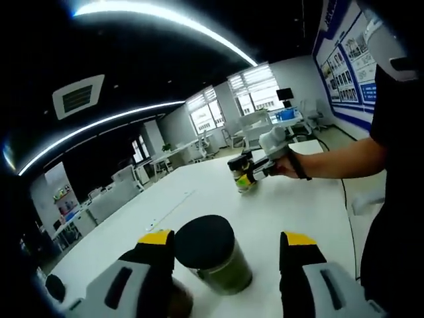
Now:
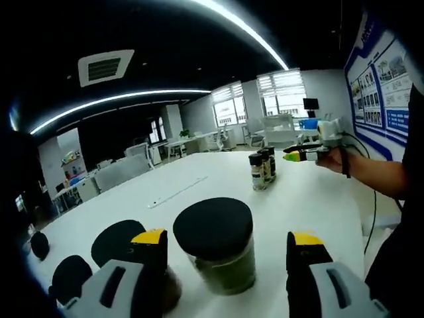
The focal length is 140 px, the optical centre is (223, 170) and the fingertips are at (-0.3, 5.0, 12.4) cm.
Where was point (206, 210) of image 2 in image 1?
[196, 228]
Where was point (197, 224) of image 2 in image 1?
[191, 241]
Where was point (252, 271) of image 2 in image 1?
[247, 271]
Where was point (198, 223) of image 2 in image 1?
[191, 240]
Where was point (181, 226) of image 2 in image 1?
[178, 245]
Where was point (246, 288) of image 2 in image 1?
[244, 287]
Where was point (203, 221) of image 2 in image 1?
[195, 238]
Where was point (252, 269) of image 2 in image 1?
[246, 269]
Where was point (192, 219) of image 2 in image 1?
[186, 238]
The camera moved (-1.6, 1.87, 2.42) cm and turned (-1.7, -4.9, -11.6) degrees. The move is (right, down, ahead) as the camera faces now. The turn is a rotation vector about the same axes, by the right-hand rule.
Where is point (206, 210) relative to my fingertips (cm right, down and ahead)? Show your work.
Match in image 1: (196, 228)
Lens distortion: small
With the camera's turn undone = (196, 228) rotated by (1.7, 4.9, 11.6) degrees = (198, 217)
Parallax in x = 198 - 206 = -8 px, too small to triangulate
Estimated depth ~ 15.2 cm
Right of the camera ~ -1.9 cm
Down from the camera ~ 4.5 cm
Offset = (right, down, depth) - fingertips = (-1.9, 4.5, 15.2) - (-0.3, 5.0, 12.4) = (-1.6, -0.5, 2.8) cm
Between the fingers? no
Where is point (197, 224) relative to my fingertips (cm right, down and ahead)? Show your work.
Match in image 1: (191, 241)
Lens distortion: too large to triangulate
Estimated depth ~ 13.0 cm
Right of the camera ~ -2.6 cm
Down from the camera ~ 5.5 cm
Offset = (right, down, depth) - fingertips = (-2.6, 5.5, 13.0) - (-0.3, 5.0, 12.4) = (-2.3, 0.5, 0.6) cm
Between the fingers? maybe
